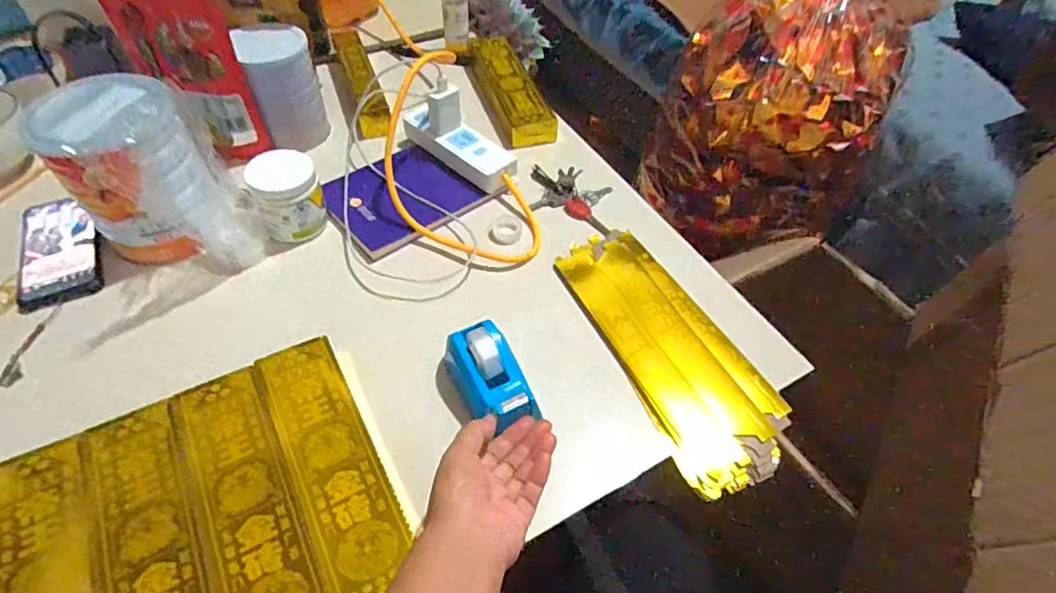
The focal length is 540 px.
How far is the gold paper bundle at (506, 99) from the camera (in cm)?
81.3
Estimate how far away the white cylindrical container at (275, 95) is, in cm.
70.5
